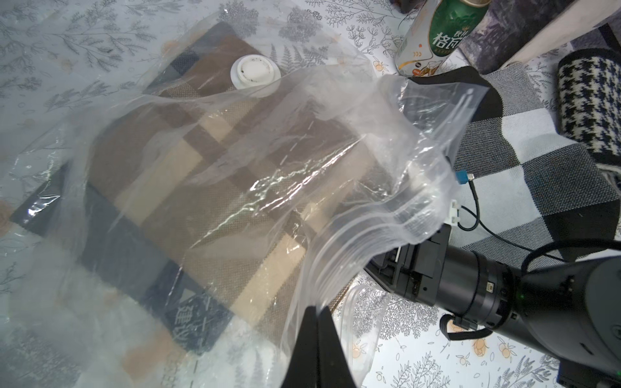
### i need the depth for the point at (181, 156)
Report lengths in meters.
0.215 meters.

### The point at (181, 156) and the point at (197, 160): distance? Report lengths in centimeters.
Straight line: 1.5 centimeters.

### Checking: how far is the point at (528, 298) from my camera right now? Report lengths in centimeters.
Roughly 15.2 centimeters from the viewpoint.

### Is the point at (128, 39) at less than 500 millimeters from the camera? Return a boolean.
True

